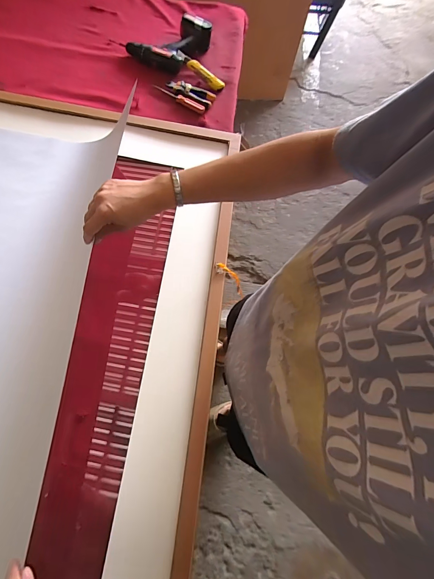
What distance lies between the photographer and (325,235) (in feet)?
1.26

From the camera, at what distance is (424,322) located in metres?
0.24

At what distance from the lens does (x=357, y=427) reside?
0.31 m

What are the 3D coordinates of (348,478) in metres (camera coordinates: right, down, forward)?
(0.102, 0.150, 0.310)

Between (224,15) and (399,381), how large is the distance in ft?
4.00

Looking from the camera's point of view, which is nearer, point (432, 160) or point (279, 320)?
point (432, 160)

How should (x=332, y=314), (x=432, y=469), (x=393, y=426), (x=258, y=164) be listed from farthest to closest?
(x=258, y=164)
(x=332, y=314)
(x=393, y=426)
(x=432, y=469)

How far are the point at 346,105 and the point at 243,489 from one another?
2212 mm

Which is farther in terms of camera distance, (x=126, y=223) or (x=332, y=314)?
(x=126, y=223)

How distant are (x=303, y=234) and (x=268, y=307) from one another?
1299mm

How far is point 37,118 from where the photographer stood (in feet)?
2.27

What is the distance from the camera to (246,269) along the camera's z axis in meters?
1.58

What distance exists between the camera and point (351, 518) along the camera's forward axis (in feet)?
1.07

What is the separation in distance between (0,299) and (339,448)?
2.095 ft

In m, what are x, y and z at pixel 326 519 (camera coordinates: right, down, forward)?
(0.096, 0.210, 0.354)

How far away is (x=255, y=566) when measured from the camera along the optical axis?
4.058 ft

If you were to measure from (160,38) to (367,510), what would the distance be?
46.85 inches

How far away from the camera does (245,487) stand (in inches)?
51.87

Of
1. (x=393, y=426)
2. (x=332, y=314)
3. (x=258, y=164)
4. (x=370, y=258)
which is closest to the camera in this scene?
(x=393, y=426)

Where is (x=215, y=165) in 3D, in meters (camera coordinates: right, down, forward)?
(-0.007, -0.181, 0.424)

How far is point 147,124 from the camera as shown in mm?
744

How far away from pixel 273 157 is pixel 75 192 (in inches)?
19.33

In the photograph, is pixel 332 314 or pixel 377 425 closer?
pixel 377 425
